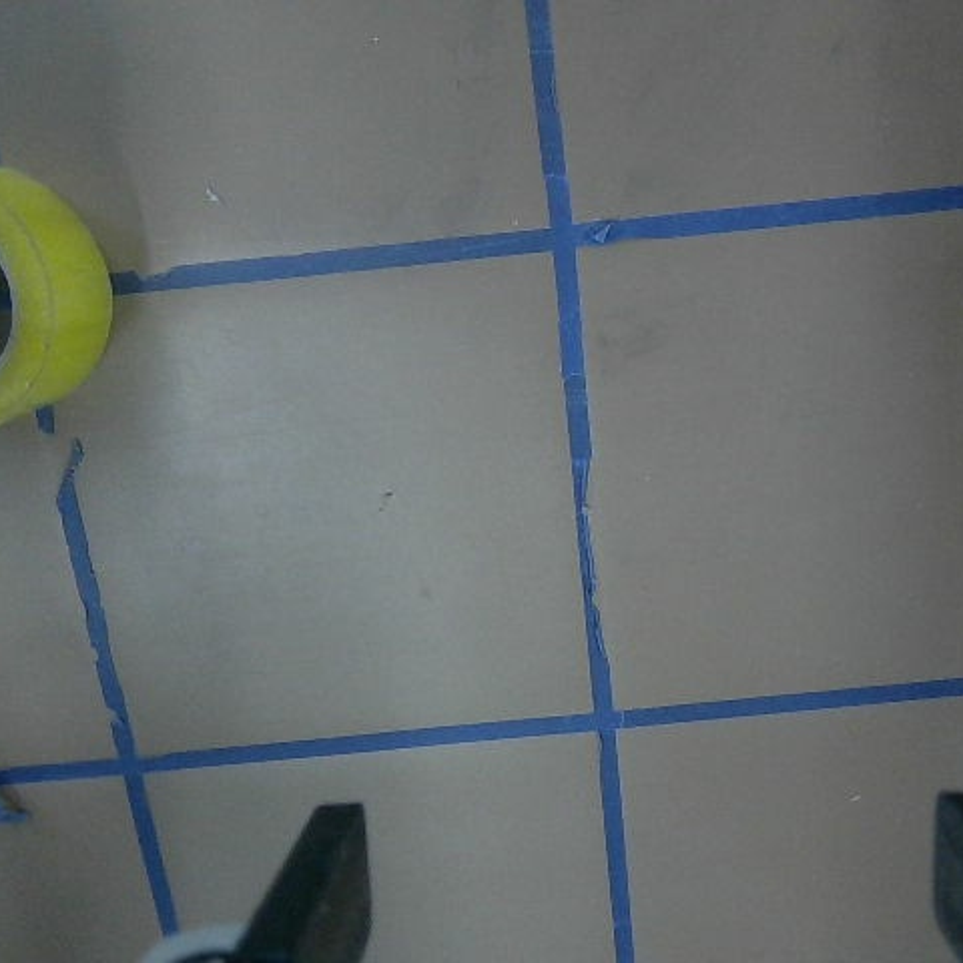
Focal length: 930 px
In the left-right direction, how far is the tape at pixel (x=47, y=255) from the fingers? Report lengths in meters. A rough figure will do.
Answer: Left by 0.23 meters.
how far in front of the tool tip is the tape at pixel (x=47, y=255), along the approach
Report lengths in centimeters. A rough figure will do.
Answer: About 23 centimeters.
